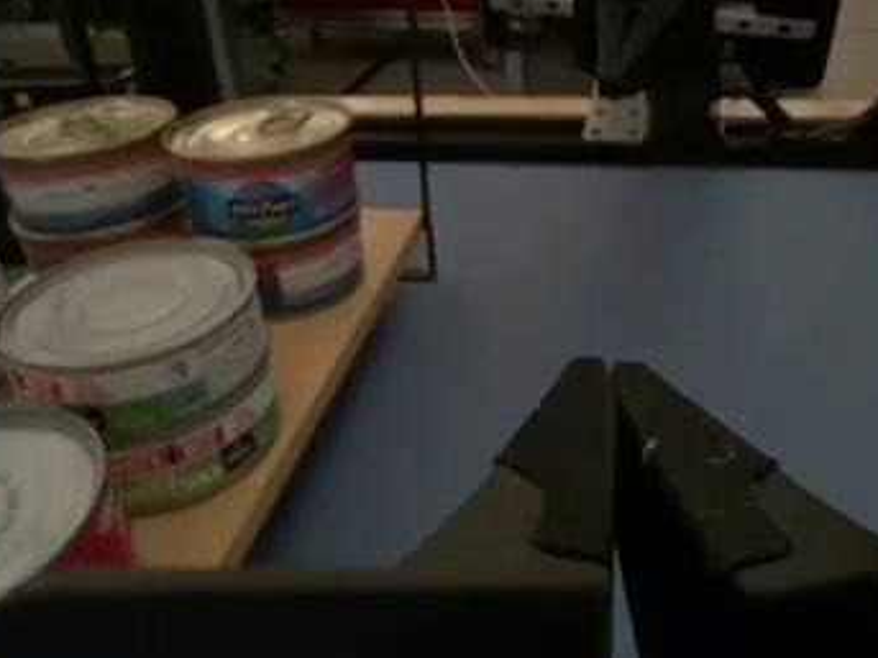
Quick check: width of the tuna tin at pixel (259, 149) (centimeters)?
approximately 7.5 cm
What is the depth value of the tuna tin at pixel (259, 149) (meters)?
approximately 0.363 m
